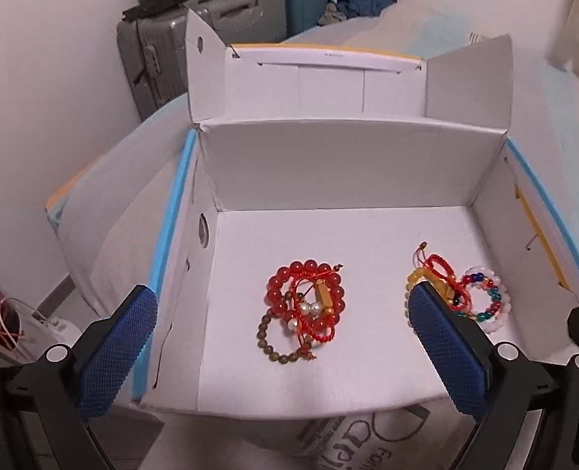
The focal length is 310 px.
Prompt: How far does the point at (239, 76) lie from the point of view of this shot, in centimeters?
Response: It's roughly 44.6 centimeters from the lens.

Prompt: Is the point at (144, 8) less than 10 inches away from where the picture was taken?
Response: no

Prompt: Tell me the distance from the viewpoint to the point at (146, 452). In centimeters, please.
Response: That's 63.5 centimeters.

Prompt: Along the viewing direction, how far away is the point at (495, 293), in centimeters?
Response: Close to 28.8 centimeters.

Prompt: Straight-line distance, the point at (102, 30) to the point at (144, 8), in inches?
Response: My estimate is 6.3 inches.

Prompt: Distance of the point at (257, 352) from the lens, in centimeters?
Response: Looks like 26.7 centimeters.

